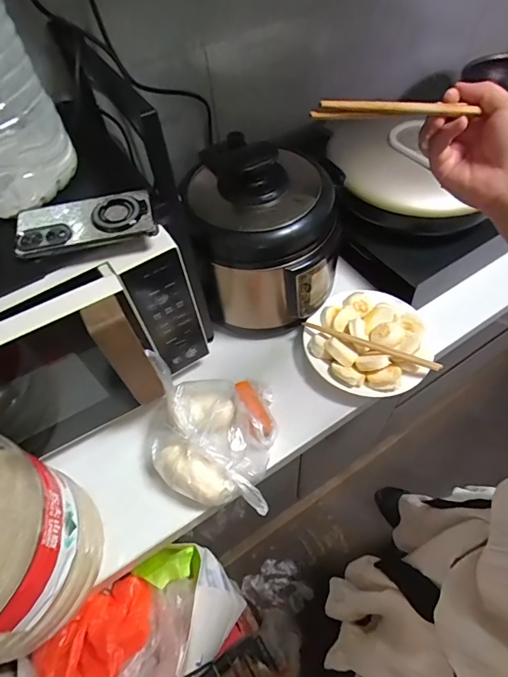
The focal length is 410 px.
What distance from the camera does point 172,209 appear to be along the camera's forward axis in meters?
0.538

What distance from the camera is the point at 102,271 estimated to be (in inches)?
19.84

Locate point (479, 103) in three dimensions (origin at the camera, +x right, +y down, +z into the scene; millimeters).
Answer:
(195, -203, 354)

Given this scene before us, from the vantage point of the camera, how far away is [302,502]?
1321 millimetres

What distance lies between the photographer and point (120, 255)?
0.513 m

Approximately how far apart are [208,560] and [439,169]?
74.1cm

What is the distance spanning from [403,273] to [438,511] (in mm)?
408

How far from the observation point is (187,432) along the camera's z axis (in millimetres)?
608

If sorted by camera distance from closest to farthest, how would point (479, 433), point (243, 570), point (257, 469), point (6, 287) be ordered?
point (6, 287) → point (257, 469) → point (243, 570) → point (479, 433)

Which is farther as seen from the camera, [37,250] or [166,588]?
[166,588]

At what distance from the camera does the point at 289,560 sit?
123.9cm

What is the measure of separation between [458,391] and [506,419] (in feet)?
0.591

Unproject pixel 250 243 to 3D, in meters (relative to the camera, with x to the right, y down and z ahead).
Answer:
(-0.005, -0.144, 0.620)

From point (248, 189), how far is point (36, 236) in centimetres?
31.7

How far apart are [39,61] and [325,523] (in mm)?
1317

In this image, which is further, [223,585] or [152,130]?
[223,585]

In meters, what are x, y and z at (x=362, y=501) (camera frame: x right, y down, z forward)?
(0.348, 0.519, 1.307)

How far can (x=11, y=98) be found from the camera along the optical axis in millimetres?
478

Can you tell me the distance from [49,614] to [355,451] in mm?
1078

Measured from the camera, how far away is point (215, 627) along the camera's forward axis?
27.55 inches

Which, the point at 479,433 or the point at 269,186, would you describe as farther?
the point at 479,433

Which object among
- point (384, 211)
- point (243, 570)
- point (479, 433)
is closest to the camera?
point (384, 211)

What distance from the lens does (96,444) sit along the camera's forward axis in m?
0.688
